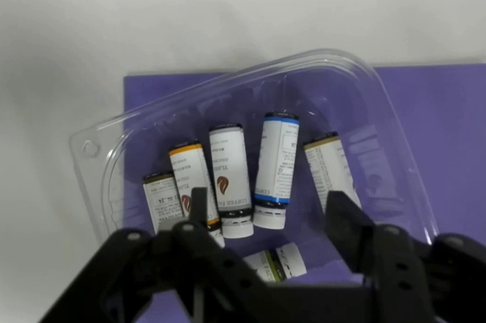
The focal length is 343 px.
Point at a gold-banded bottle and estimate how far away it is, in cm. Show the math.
Location: (328, 164)
Endpoints: (313, 180), (349, 169)
Size in pixels = sqrt((349 - 313)**2 + (180 - 169)**2) = 38 px
Actual size ~ 2.3 cm
Distance = focal length * actual size / size in pixels = 343 * 2.3 / 38 = 20.8 cm
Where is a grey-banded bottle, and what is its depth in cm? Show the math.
Location: (233, 153)
Endpoints: (224, 125), (237, 238)
Size in pixels = sqrt((237 - 224)**2 + (238 - 125)**2) = 114 px
Actual size ~ 7.8 cm
Distance = focal length * actual size / size in pixels = 343 * 7.8 / 114 = 23.5 cm
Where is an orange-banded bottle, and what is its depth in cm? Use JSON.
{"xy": [189, 173], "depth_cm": 23.2}
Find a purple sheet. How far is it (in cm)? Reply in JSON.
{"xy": [457, 140], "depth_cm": 23.1}
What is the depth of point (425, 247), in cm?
12.2
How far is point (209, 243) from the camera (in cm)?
11.0
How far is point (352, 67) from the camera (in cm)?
20.4
